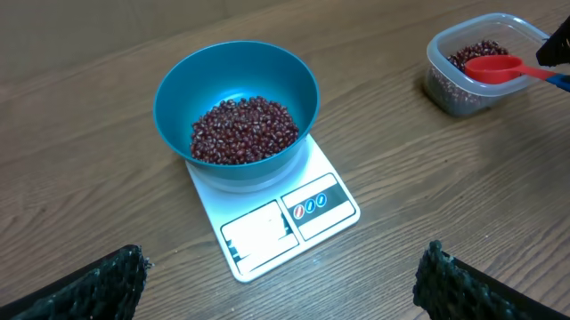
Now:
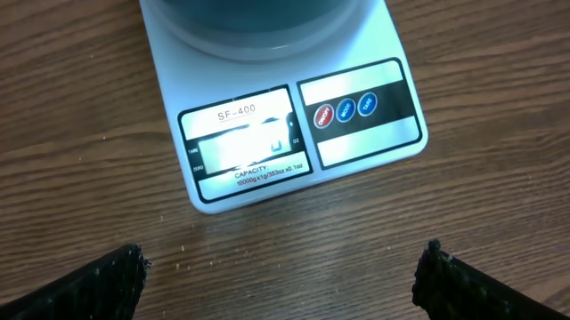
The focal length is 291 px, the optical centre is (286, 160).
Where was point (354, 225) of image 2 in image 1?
[332, 272]
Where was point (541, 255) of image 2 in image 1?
hidden
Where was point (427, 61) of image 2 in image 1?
[351, 168]
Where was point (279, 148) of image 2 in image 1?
[278, 234]
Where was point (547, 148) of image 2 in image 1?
[433, 201]
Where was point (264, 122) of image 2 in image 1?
[268, 221]
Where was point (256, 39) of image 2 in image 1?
[255, 181]
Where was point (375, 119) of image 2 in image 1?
[327, 207]
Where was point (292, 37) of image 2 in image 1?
[273, 176]
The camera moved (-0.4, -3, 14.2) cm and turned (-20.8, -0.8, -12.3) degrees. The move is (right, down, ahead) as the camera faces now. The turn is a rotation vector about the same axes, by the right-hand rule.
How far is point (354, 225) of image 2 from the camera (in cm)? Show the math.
In image 1: (332, 272)
Lens distortion: small
Without the rotation = (332, 272) rotated by (20.8, 0.8, 12.3) degrees = (320, 169)
Parallax in y = 169 - 225 = -56 px
Pixels from centre = 169 - 160 = 9 px
Depth = (focal length × move down - pixels from centre × move ahead) / parallax = (291 × (-3) - 9 × 14.2) / (-56) = (-873 - 127.8) / (-56) = -1000.8 / (-56) = 17.9 cm
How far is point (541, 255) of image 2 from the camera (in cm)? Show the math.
In image 1: hidden, so can't triangulate
Depth ≈ 18.7 cm
